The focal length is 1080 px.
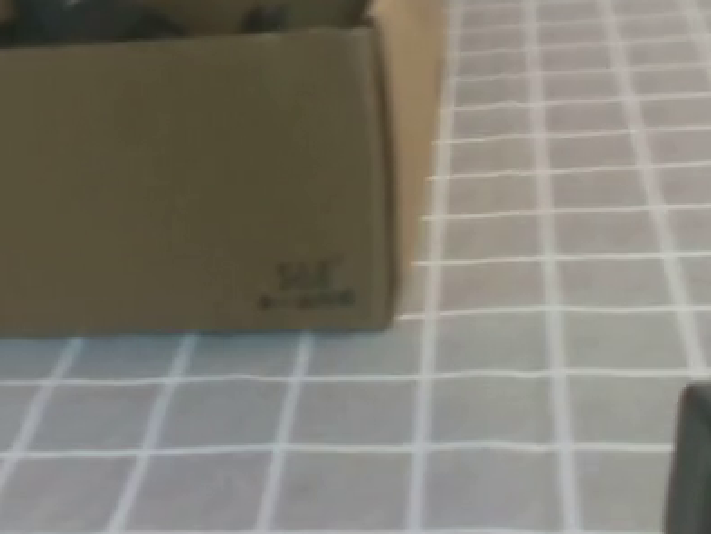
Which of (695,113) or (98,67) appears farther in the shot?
(695,113)

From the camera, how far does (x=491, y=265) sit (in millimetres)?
463

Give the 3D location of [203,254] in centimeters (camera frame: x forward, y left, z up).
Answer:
(41.8, 5.9, 0.5)

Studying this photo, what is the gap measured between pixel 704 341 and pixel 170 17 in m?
0.329

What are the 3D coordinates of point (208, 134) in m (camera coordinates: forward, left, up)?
(0.386, 0.052, 0.047)

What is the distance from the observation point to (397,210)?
407 mm

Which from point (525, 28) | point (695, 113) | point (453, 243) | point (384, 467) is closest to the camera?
point (384, 467)

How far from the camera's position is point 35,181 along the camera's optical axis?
1.332 ft

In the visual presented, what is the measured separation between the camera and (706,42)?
63.9 cm

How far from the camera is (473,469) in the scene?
36.1 centimetres

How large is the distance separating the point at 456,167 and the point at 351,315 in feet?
0.461

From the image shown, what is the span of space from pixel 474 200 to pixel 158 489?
0.712ft

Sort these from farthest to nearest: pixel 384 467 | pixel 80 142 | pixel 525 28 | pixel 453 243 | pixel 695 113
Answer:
pixel 525 28 → pixel 695 113 → pixel 453 243 → pixel 80 142 → pixel 384 467

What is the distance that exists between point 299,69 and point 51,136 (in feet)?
0.318

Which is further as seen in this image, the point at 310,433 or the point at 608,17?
the point at 608,17

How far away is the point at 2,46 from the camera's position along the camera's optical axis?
1.760ft

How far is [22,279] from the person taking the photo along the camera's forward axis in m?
0.433

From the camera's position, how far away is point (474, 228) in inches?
19.21

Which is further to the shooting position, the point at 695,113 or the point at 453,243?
the point at 695,113

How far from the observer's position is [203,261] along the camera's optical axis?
0.420m

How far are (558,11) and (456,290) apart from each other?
318mm

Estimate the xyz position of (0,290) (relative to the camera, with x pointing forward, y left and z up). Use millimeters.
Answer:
(437, 143, -9)

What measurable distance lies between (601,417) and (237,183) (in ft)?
0.502
